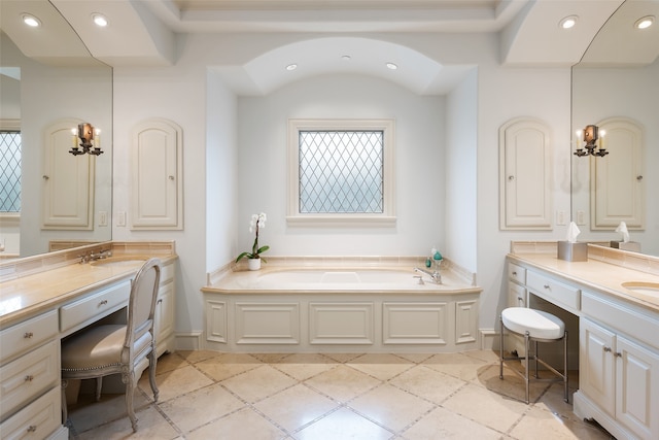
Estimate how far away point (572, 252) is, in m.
2.570
